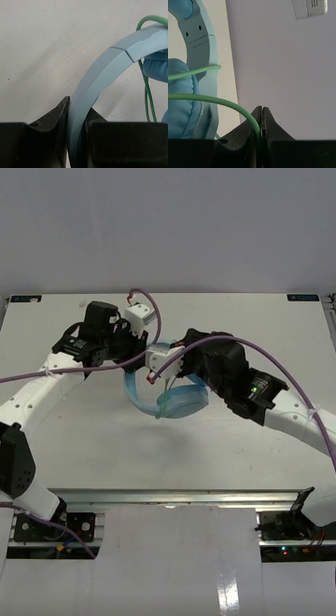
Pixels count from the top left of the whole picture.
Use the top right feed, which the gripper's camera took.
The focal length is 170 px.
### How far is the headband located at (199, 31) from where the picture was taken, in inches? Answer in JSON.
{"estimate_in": 6.1}

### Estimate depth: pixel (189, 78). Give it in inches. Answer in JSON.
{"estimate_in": 5.3}

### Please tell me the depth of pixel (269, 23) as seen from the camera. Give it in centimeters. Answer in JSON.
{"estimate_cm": 55.6}

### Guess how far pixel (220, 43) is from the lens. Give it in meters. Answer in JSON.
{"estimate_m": 0.573}

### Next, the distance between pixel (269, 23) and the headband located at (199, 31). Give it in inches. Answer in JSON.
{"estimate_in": 17.3}

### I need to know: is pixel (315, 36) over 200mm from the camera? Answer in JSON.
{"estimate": true}

